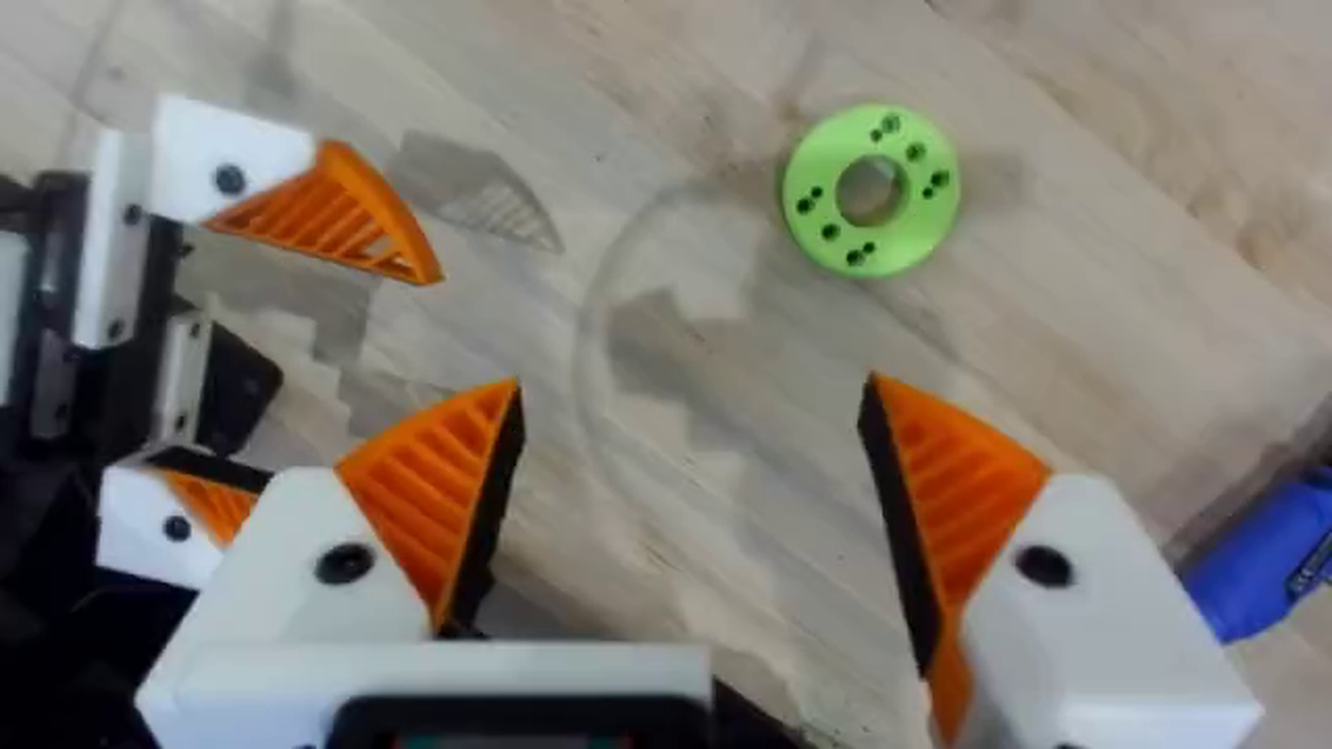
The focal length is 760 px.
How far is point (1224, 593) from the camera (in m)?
0.407
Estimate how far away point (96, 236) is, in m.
0.240
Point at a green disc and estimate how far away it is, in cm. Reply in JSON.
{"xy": [877, 136], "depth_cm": 39.0}
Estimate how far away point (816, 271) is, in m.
0.422
